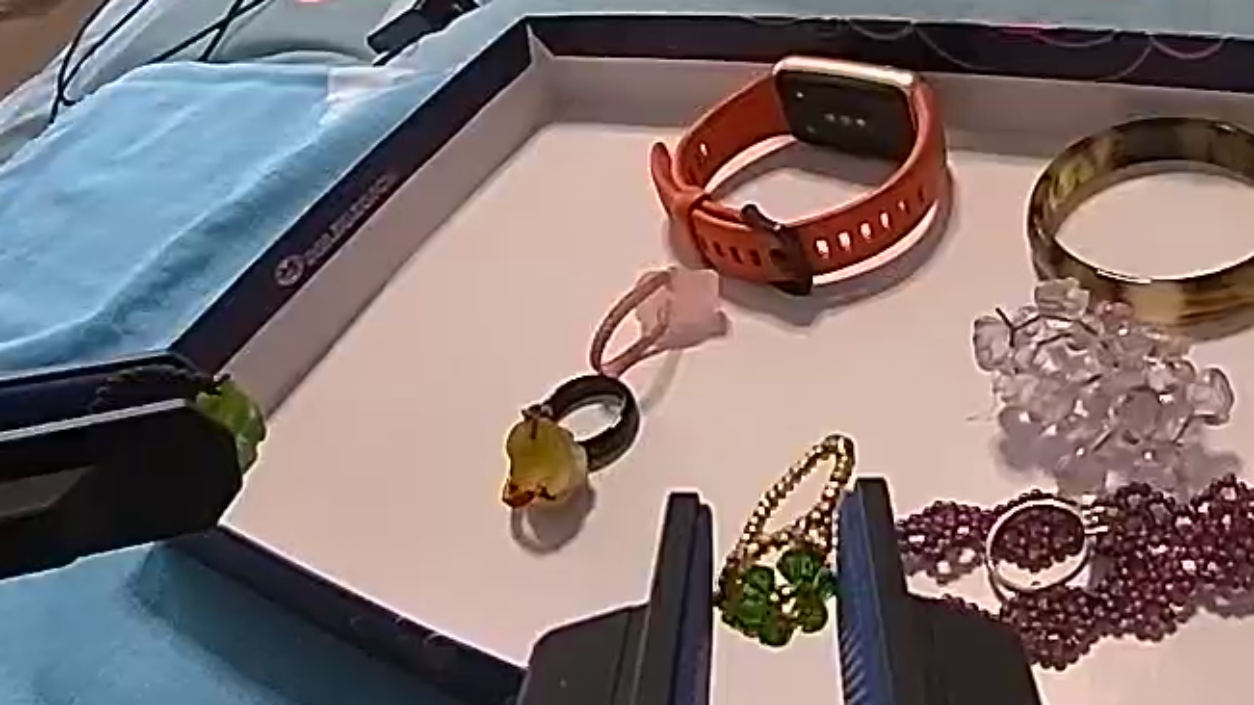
Q: If a scanner read this picture from top to bottom, which of the yellow charm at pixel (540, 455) or the orange watch would get scanned last?
A: the yellow charm
Q: Suppose the yellow charm was accidentally set down in the orange watch's spot. To return it, should it go right or left in this view?
A: left
Q: Someone named the side of the orange watch that the yellow charm is on and got it wrong. Which side did they name, left or right?
A: right
